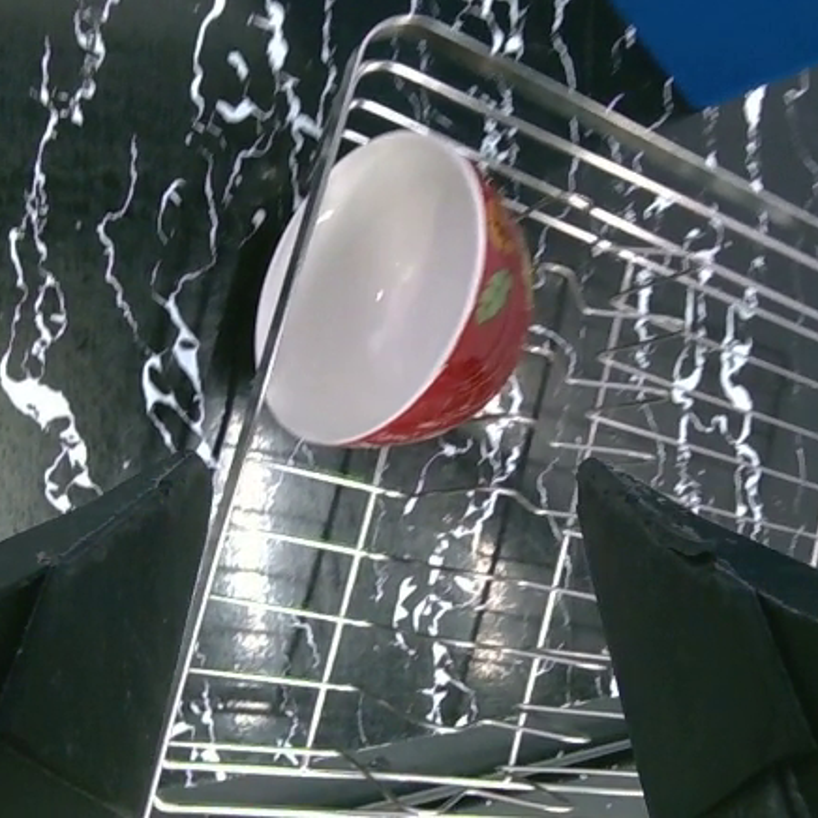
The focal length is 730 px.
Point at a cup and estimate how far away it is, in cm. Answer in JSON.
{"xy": [409, 310], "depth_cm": 24.6}
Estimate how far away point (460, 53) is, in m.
0.37
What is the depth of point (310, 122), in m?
0.34
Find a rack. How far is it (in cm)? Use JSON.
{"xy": [396, 650], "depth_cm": 36.5}
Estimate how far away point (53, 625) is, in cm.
8.0
